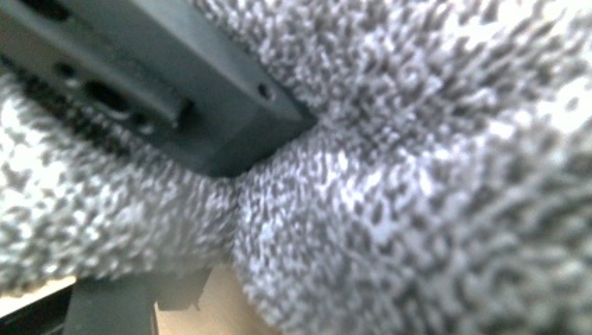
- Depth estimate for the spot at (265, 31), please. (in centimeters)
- 5.0 centimeters.
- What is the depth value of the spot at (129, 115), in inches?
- 1.9 inches.
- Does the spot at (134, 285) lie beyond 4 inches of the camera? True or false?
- False.
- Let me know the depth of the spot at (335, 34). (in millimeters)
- 46 millimeters.
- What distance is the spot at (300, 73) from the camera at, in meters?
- 0.053 meters.
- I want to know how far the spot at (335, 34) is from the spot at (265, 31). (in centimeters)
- 1.2 centimeters.
